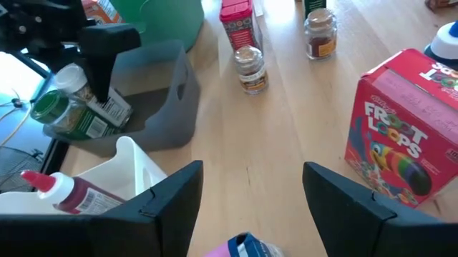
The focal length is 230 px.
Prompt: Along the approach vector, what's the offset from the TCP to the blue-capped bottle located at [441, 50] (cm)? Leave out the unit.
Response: 9.6

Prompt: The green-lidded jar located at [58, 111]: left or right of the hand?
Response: left

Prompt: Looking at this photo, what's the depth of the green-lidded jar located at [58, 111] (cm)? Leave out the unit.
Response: 28.4

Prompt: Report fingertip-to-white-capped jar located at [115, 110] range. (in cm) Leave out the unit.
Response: 30.8

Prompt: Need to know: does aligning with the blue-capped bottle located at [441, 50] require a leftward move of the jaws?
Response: No.

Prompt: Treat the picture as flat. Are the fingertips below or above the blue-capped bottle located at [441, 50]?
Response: Below.

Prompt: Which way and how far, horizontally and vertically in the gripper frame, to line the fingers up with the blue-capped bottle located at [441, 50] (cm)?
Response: right: 15.6 and up: 5.3

